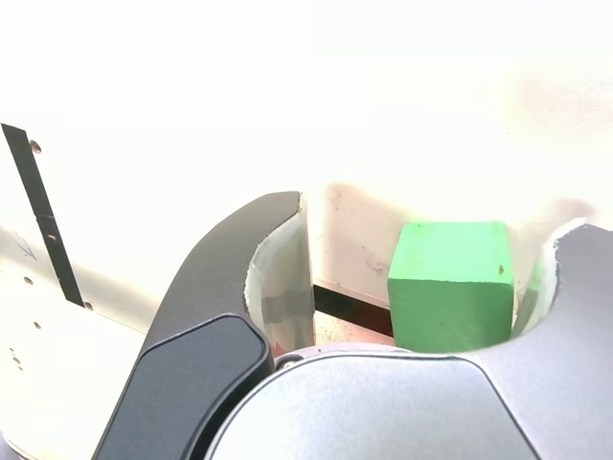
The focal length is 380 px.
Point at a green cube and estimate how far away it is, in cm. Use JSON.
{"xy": [450, 282], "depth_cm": 12.4}
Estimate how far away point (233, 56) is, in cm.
15.2
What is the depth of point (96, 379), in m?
0.370
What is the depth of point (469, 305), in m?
0.125
